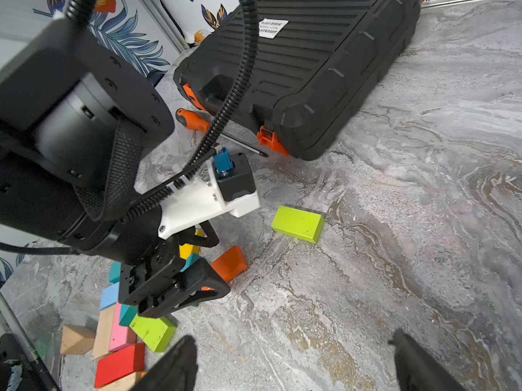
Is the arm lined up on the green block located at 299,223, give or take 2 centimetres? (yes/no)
No

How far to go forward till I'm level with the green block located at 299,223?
Roughly 19.2 centimetres

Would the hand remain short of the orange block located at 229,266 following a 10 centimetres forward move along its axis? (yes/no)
Yes

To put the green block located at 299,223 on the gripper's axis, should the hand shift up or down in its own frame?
Down

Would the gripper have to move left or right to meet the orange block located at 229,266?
Left

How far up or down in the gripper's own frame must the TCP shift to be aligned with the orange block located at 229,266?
Down: 10.4 centimetres

